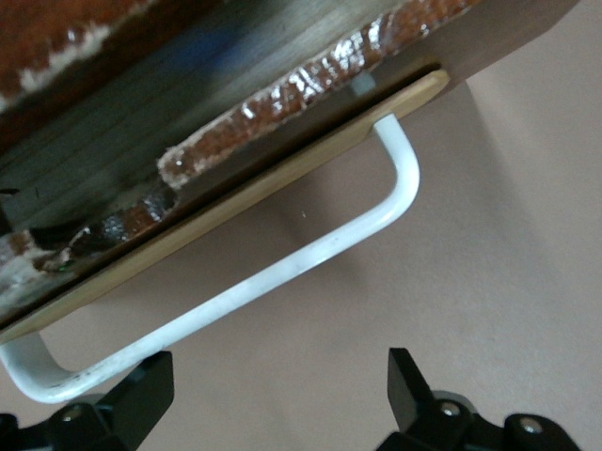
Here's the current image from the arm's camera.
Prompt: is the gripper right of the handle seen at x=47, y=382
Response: Yes.

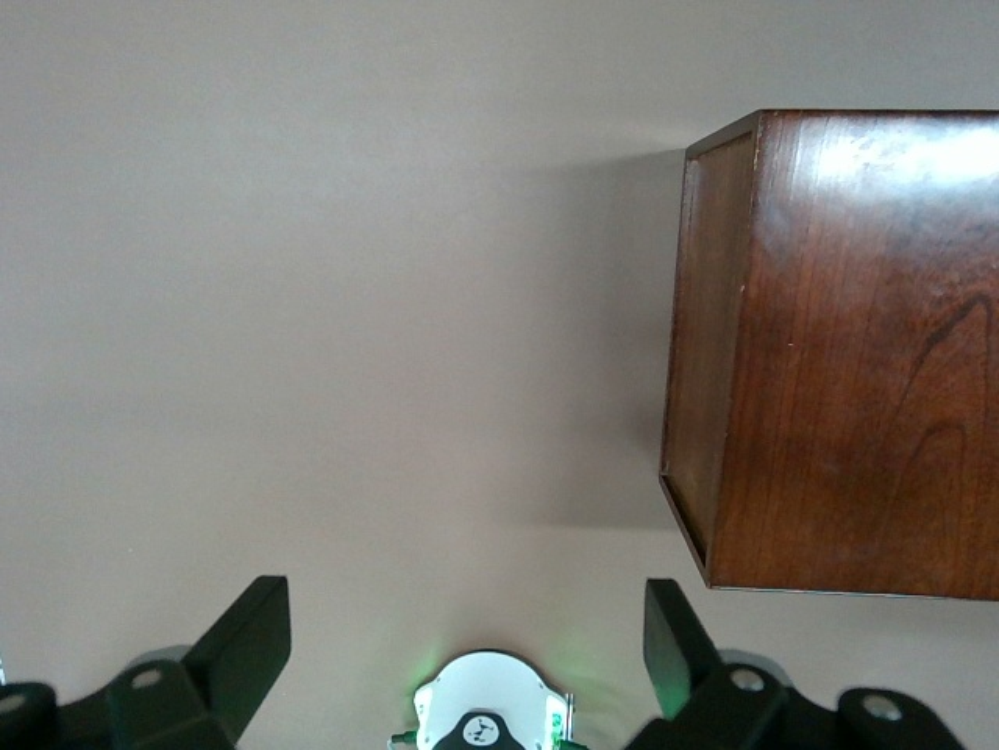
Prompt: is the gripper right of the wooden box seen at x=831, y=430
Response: No.

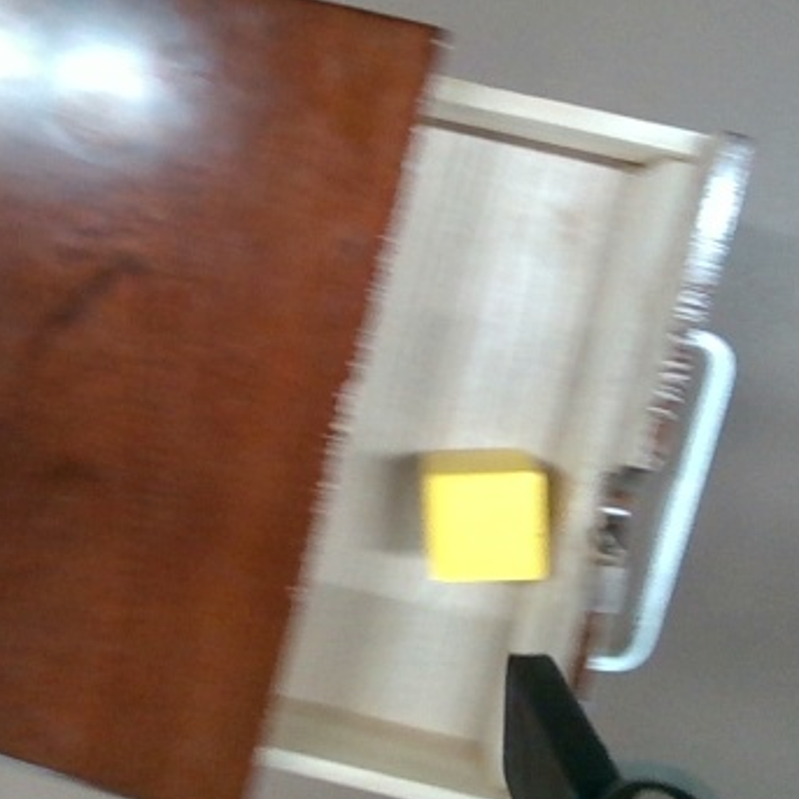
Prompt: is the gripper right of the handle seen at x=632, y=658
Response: No.

